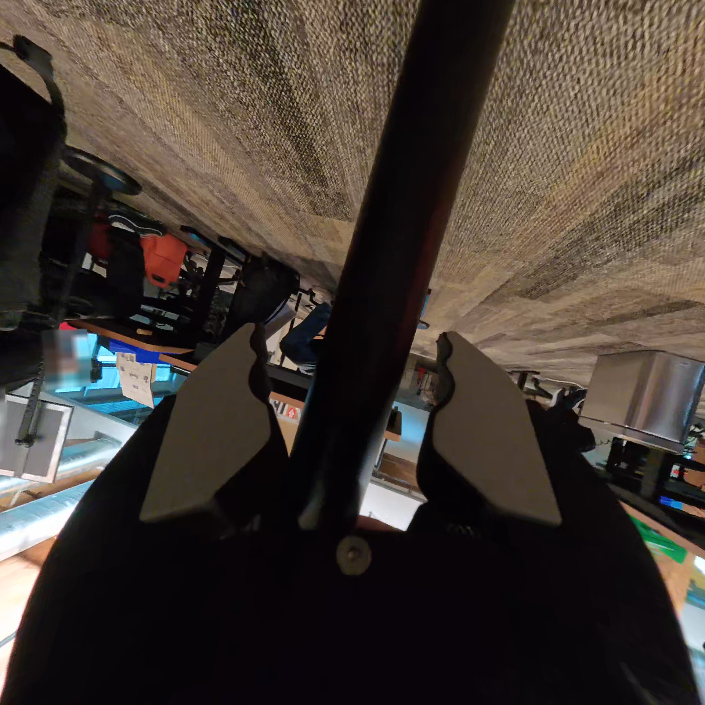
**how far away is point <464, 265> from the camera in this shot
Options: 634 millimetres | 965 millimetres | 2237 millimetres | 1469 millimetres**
965 millimetres

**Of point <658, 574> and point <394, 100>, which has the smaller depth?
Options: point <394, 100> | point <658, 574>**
point <658, 574>

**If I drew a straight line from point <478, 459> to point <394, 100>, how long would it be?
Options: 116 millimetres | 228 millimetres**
116 millimetres

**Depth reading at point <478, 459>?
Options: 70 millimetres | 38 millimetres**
70 millimetres

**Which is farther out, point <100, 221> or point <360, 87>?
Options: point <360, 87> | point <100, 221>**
point <100, 221>

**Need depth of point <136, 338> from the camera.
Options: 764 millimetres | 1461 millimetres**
1461 millimetres

